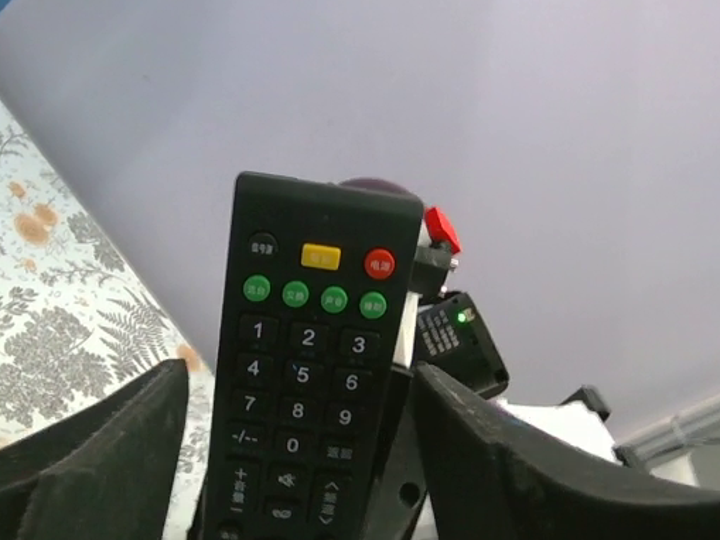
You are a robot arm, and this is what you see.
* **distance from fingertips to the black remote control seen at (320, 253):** 39 millimeters
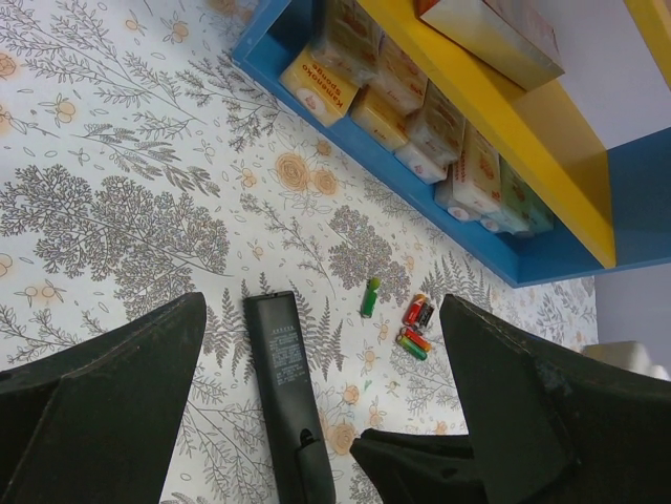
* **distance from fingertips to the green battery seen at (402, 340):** 308 millimeters
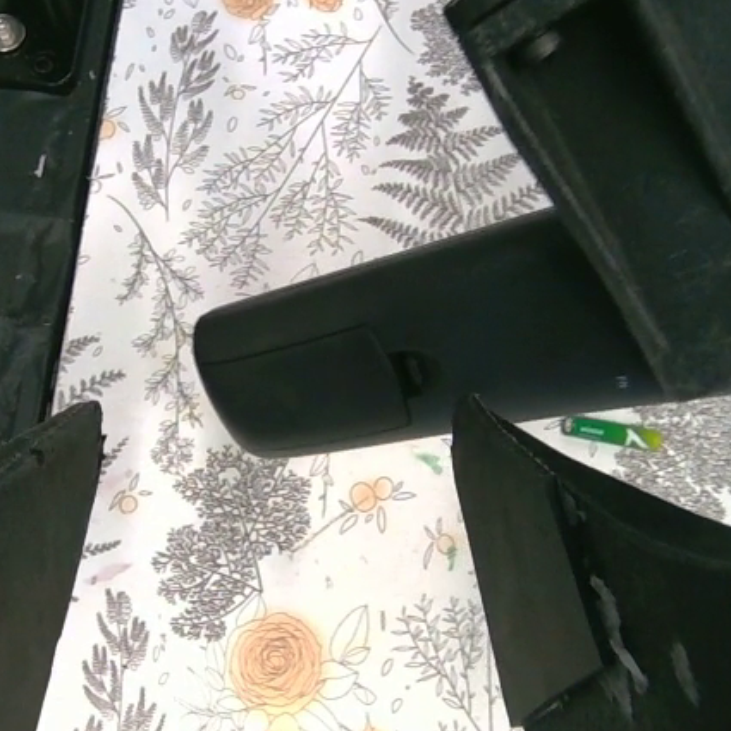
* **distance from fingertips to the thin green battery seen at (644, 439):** 232 millimeters
